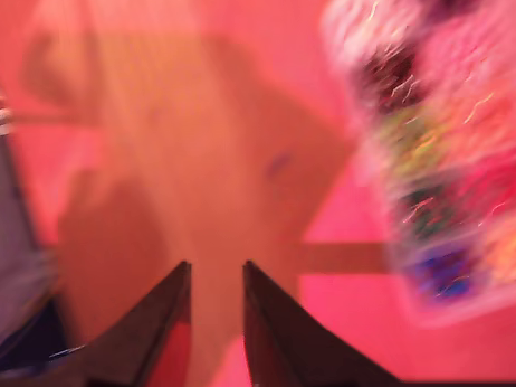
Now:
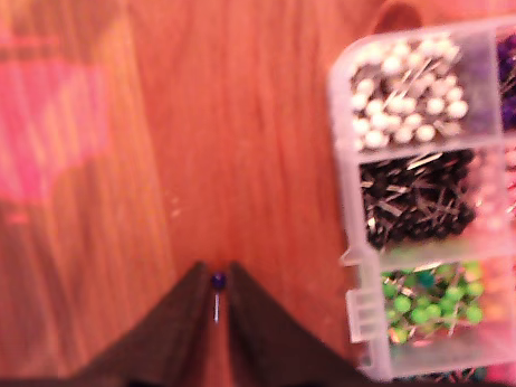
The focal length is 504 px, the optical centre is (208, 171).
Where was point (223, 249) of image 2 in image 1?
[276, 146]
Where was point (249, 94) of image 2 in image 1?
[274, 44]
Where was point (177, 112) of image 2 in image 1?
[231, 63]
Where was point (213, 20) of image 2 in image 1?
[243, 4]
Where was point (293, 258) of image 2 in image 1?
[322, 143]
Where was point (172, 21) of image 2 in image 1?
[218, 9]
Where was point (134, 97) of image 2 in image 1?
[203, 59]
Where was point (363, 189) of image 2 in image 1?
[357, 85]
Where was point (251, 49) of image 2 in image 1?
[270, 17]
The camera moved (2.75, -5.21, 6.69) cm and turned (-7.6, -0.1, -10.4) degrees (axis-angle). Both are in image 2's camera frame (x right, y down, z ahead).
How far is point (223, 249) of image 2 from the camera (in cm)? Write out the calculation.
Match in image 1: (276, 146)
Lens distortion: small
Without the rotation = (276, 146) rotated by (7.6, 0.1, 10.4) degrees = (287, 92)
Parallax in y = 92 - 249 = -157 px
Pixels from centre = 92 - 171 = -79 px
Depth = (focal length × move down - pixels from centre × move ahead) / parallax = (504 × (-5.21) - (-79) × 6.69) / (-157) = (-2625.84 - (-528.51)) / (-157) = -2097.33 / (-157) = 13.4 cm
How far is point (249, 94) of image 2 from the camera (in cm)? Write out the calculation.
Match in image 1: (274, 44)
Lens distortion: small
Without the rotation = (274, 44) rotated by (7.6, 0.1, 10.4) degrees = (307, -15)
Parallax in y = -15 - 94 = -109 px
Pixels from centre = -15 - 171 = -186 px
Depth = (focal length × move down - pixels from centre × move ahead) / parallax = (504 × (-5.21) - (-186) × 6.69) / (-109) = (-2625.84 - (-1244.34)) / (-109) = -1381.5 / (-109) = 12.7 cm
